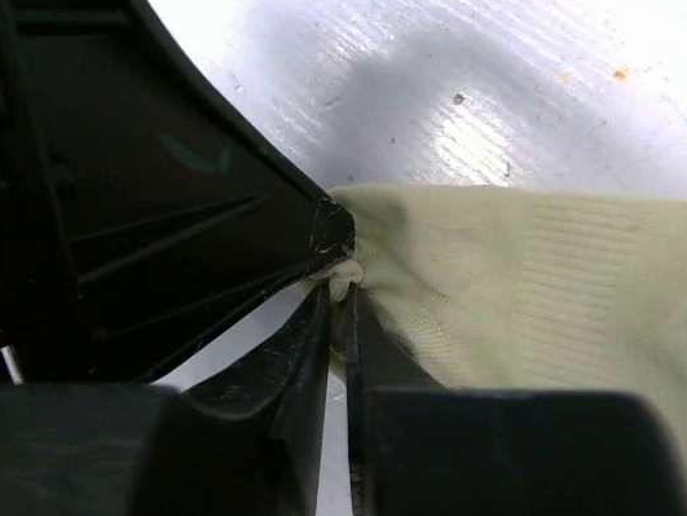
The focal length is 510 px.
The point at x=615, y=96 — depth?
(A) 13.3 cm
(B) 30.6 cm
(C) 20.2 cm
(A) 13.3 cm
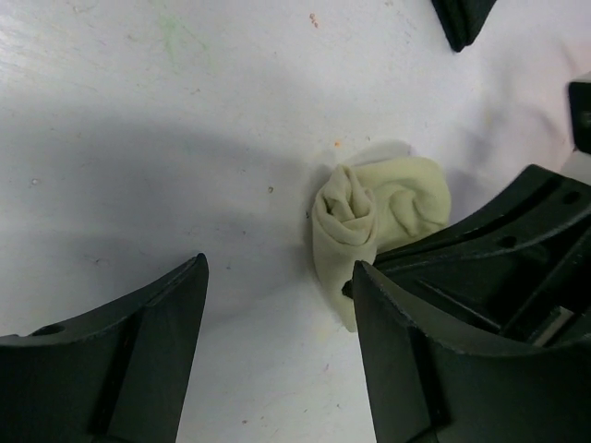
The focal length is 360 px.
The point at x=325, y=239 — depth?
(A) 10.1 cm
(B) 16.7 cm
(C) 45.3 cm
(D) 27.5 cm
(B) 16.7 cm
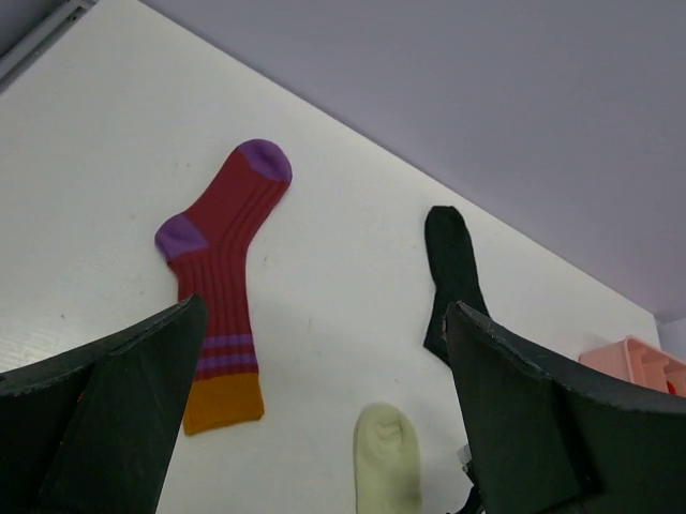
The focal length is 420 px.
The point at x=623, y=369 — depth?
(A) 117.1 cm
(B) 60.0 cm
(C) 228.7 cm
(B) 60.0 cm
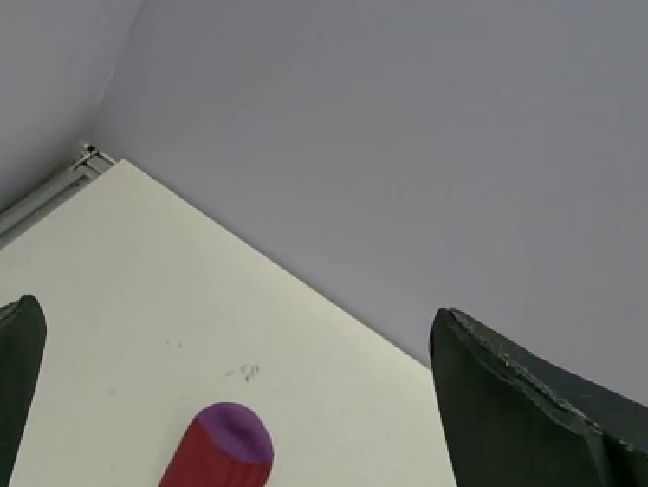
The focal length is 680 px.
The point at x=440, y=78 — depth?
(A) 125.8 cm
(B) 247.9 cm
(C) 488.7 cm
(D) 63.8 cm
(D) 63.8 cm
